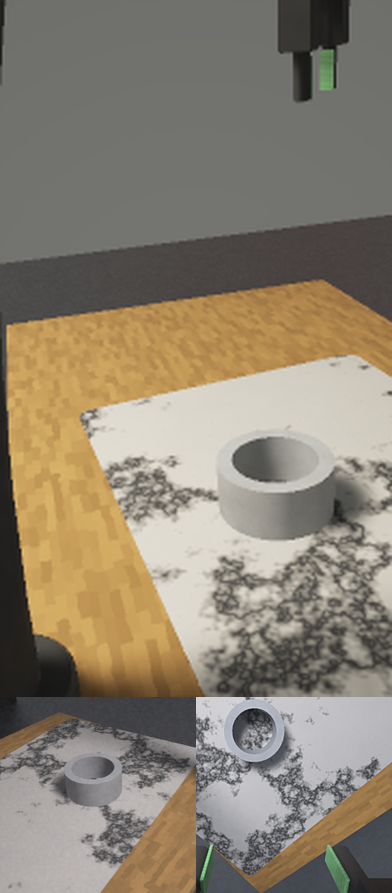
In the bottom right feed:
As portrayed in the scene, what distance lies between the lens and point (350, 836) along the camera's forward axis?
1615 mm

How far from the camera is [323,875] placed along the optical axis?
168.6 cm

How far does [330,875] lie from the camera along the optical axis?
5.578 feet

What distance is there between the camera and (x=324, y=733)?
1.500 feet

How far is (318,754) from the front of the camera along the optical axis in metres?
0.47

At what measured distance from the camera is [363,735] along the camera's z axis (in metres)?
0.48

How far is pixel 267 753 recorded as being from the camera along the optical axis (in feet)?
1.30

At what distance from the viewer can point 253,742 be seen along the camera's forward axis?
43.2 centimetres
